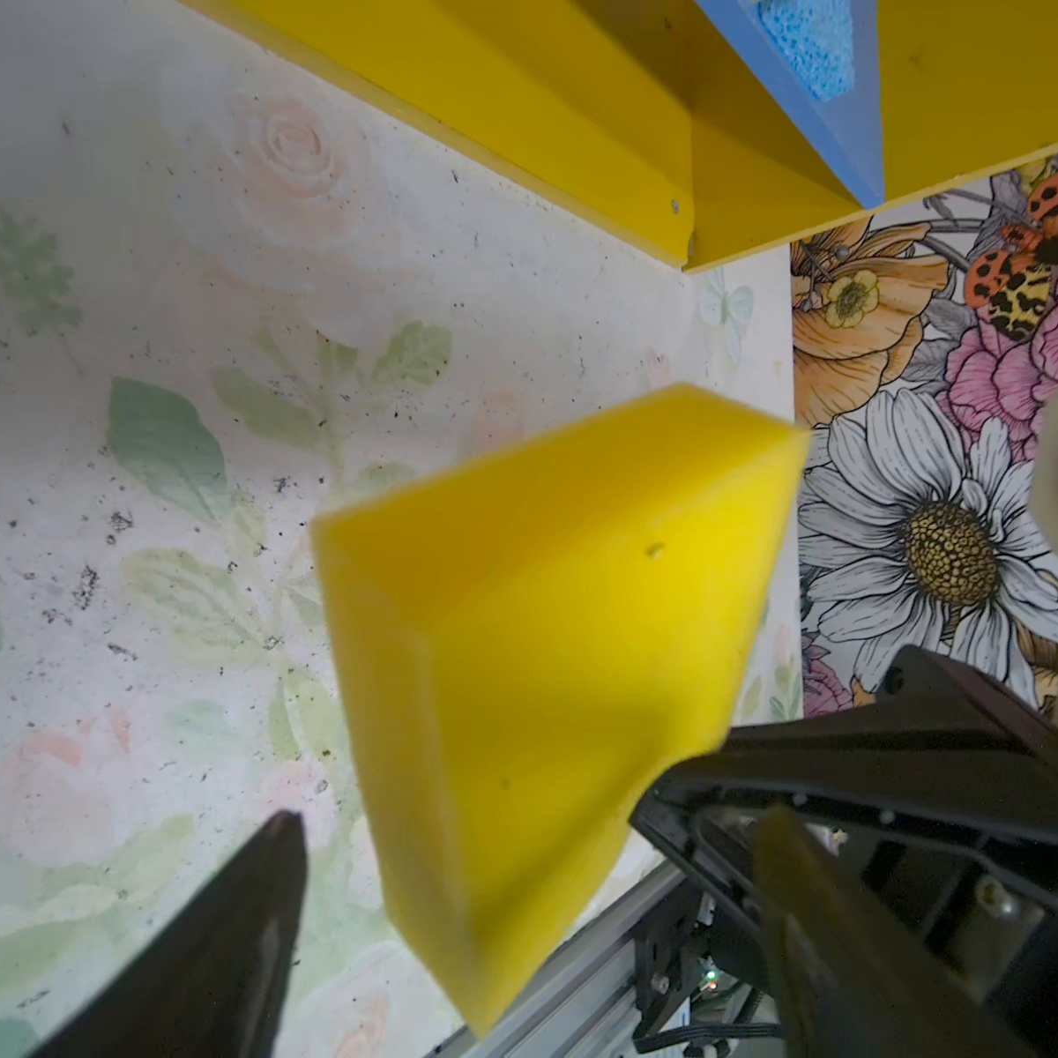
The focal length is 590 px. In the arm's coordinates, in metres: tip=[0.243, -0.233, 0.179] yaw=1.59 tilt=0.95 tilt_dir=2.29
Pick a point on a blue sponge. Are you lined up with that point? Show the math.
Blue sponge: at (829, 38)
Going straight down, the gripper lands at: (174, 695)
Gap right in the picture ≈ 0.196 m
Gap up in the picture ≈ 0.257 m
Picture right, in the arm's axes = (cos(yaw), sin(yaw)) = (cos(1.59), sin(1.59)) = (-0.019, 1.000)
Picture up, in the arm's axes = (-sin(yaw), cos(yaw)) = (-1.000, -0.019)
Move = gap right * picture right + gap up * picture up = 0.196 * (-0.019, 1.000) + 0.257 * (-1.000, -0.019) = (-0.261, 0.191) m
New position = tip + move = (0.243, -0.233) + (-0.261, 0.191) = (-0.018, -0.042) m
Distance to move = sqrt((-0.261)^2 + 0.191^2) = 0.323 m
Lined up (within 0.02 m)? 0.323 >= 0.02, so no
